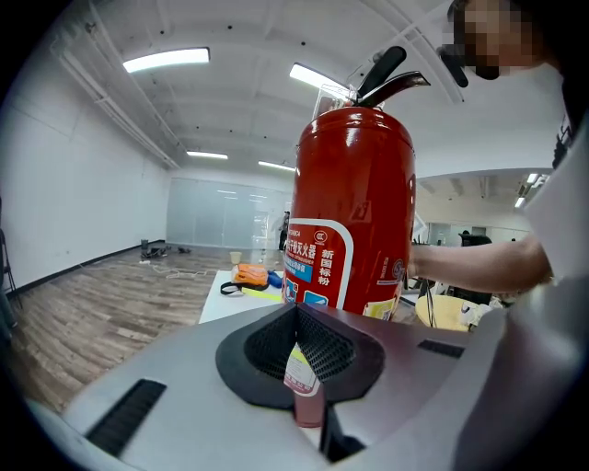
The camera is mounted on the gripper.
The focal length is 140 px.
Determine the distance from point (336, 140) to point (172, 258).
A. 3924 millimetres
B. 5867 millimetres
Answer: A. 3924 millimetres
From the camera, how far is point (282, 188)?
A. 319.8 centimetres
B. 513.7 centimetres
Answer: B. 513.7 centimetres
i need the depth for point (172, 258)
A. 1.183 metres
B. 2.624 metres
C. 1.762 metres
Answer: B. 2.624 metres
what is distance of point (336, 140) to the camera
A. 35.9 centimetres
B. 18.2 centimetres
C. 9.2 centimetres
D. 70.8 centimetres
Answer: C. 9.2 centimetres
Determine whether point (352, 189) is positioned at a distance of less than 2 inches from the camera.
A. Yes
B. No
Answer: B. No
